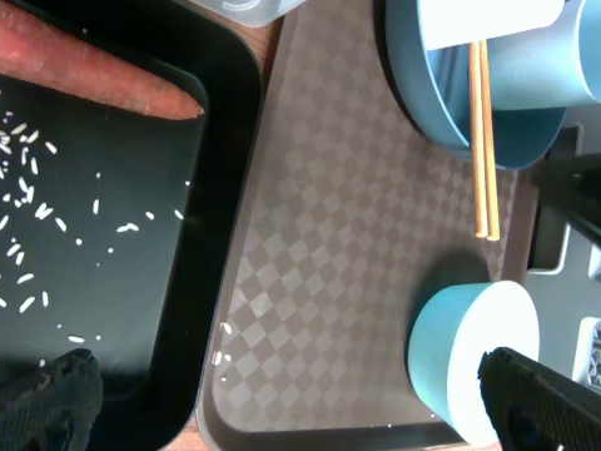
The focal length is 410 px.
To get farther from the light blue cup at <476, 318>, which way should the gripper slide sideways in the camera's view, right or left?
left
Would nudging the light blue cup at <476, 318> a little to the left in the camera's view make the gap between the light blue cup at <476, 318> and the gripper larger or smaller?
smaller
